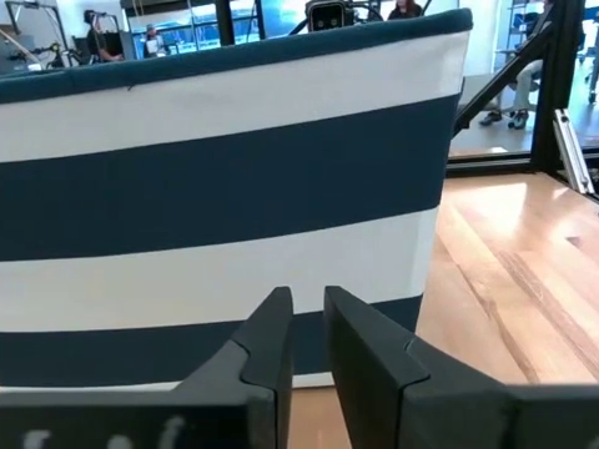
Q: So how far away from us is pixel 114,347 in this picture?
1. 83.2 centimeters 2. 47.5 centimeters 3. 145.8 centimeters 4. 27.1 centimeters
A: 4
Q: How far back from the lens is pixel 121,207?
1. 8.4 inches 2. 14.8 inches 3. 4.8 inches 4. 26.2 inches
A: 1
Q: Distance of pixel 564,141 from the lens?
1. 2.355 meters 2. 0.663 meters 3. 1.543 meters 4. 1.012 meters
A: 2
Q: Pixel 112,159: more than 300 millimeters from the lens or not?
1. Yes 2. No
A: 2
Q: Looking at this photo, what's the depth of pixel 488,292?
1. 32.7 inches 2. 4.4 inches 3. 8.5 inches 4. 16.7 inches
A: 4
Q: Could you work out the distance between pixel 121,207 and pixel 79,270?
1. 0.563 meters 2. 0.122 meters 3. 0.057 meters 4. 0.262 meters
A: 3
